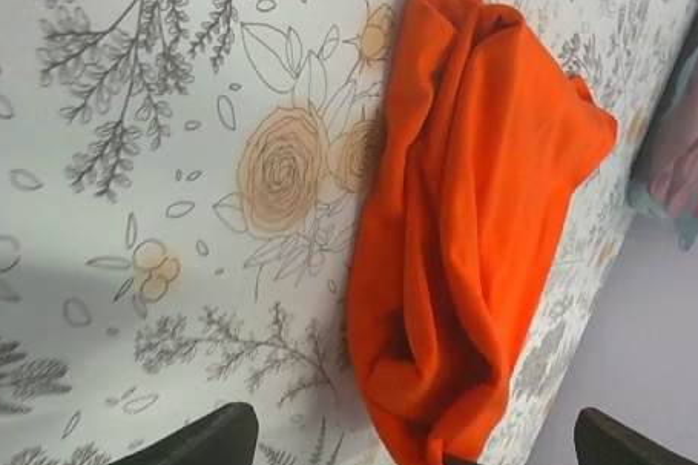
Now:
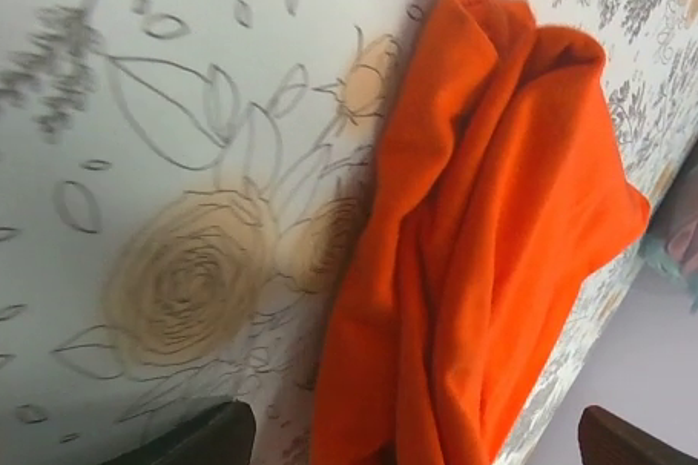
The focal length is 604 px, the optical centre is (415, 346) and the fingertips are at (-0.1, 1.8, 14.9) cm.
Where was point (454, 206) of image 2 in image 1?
[440, 137]
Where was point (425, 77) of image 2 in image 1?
[409, 49]
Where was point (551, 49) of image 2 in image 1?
[489, 20]
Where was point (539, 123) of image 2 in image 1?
[490, 73]
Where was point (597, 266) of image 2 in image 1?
[578, 183]
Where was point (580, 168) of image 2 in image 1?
[533, 103]
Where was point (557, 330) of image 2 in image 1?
[553, 248]
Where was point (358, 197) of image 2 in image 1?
[376, 121]
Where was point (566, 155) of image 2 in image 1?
[515, 94]
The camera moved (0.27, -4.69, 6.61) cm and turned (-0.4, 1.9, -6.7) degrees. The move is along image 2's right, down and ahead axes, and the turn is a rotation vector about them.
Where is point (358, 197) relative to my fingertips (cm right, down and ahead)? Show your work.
In image 1: (376, 121)
Lens distortion: small
Corrected for the turn = (376, 121) rotated by (0.4, -1.9, 6.7) degrees = (383, 112)
Parallax in y = 112 − 197 = -85 px
Pixels from centre = 112 − 346 = -234 px
Depth = (focal length × move down − pixels from centre × move ahead) ÷ parallax = (604 × (-4.69) − (-234) × 6.61) ÷ (-85) = (-2832.76 − (-1546.74)) ÷ (-85) = -1286.02 ÷ (-85) = 15.1 cm
Right of the camera = (x − centre x) × depth ÷ focal length = (358 − 415) × 15.1 ÷ 604 = -1.4 cm
Down from the camera = (y − centre y) × depth ÷ focal length = (197 − 346) × 15.1 ÷ 604 = -3.7 cm
From the fingertips = (right, down, depth) − fingertips = (-1.4, -3.7, 15.1) − (-0.1, 1.8, 14.9) = (-1.3, -5.5, 0.2) cm
If I closed now, would that point be between the fingertips? no
